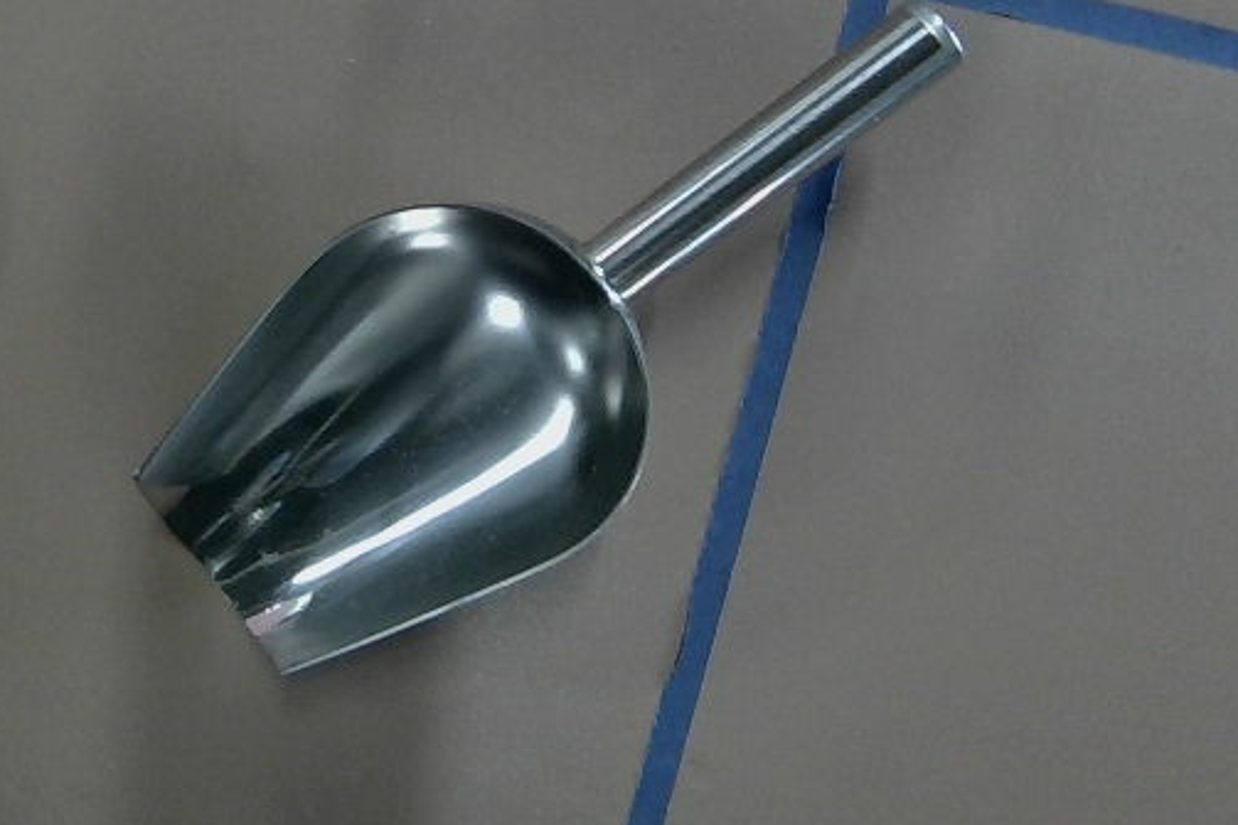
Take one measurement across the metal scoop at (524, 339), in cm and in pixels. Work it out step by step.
Actual span ≈ 22.9 cm
Opposite edges: (217, 580), (937, 18)
Span in the image = √((937 − 217)² + (580 − 18)²) = 913 px
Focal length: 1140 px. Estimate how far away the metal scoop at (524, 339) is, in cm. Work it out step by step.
Distance = focal length × actual span ÷ span in the image = 1140 × 22.9 ÷ 913 = 28.6 cm
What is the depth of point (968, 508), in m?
0.31
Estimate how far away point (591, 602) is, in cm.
31.9
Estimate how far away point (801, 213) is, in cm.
30.8
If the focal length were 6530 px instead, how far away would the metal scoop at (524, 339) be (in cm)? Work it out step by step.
Distance = focal length × actual span ÷ span in the image = 6530 × 22.9 ÷ 913 = 163.8 cm
